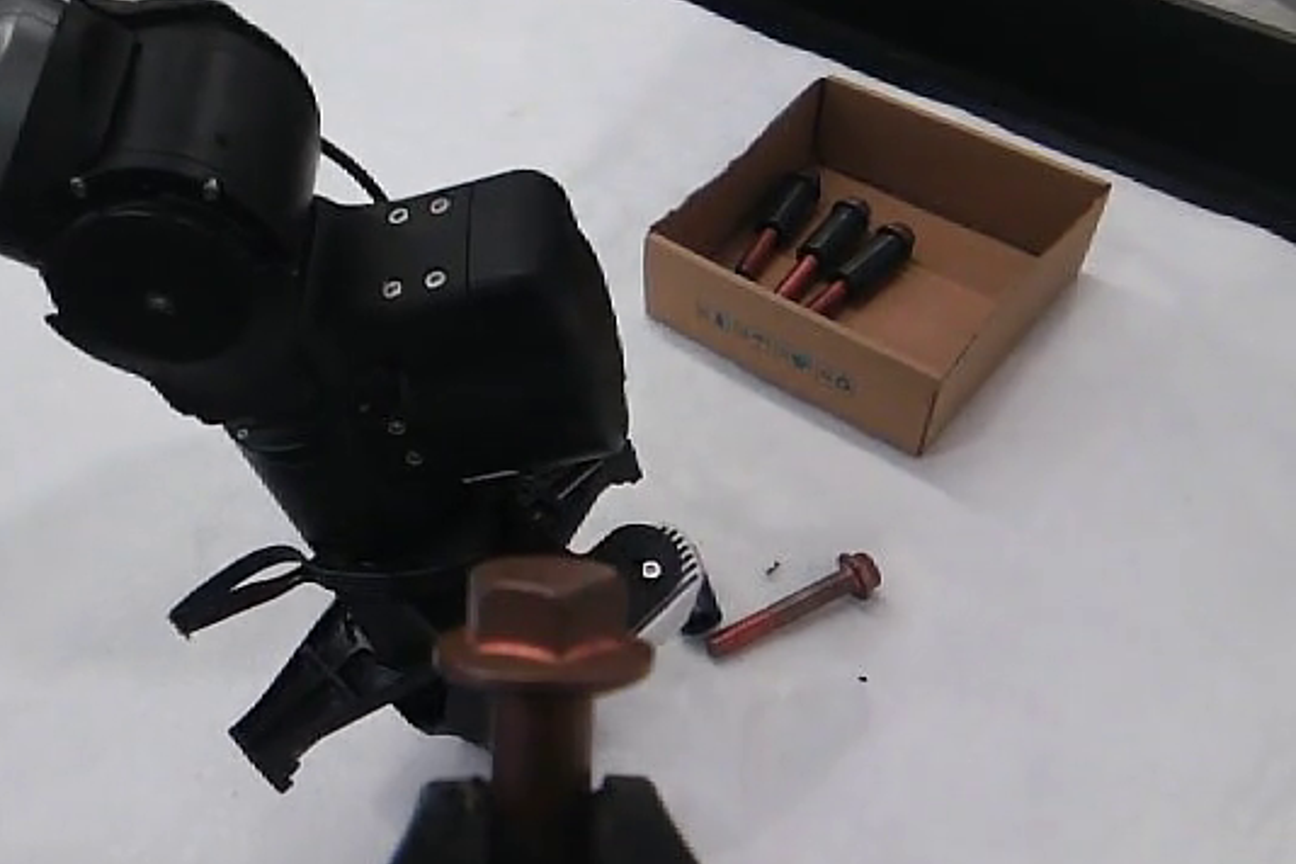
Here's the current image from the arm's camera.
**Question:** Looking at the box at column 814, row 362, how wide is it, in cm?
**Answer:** Roughly 15.5 centimetres.

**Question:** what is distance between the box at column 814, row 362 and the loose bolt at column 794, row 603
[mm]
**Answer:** 110 millimetres

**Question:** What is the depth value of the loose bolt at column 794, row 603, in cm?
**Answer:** Close to 46.3 centimetres.

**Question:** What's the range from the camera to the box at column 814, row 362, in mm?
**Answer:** Estimated at 508 millimetres.

